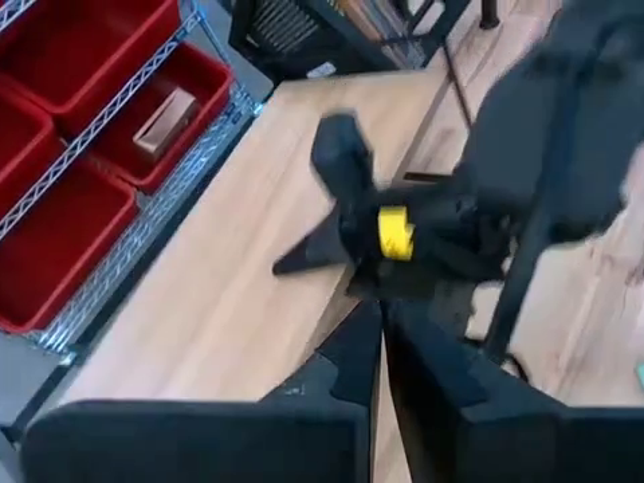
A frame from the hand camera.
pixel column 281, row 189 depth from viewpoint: 0.384 metres.
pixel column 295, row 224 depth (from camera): 0.354 metres.
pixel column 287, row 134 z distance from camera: 0.417 metres.
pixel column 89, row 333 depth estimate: 1.480 metres.
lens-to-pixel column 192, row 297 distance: 0.362 metres.
